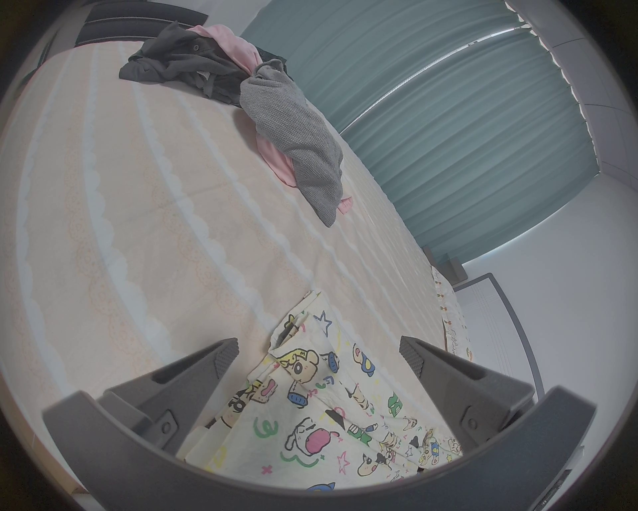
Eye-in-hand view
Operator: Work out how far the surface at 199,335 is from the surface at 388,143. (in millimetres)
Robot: They're about 1552 mm apart.
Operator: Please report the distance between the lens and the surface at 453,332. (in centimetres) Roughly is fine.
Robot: 63 cm from the camera.
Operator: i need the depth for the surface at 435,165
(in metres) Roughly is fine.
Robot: Roughly 1.11 m.
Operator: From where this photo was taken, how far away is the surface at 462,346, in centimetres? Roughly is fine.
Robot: I'd say 56 cm.
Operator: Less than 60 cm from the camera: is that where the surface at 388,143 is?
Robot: No
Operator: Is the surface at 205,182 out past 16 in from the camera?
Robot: No
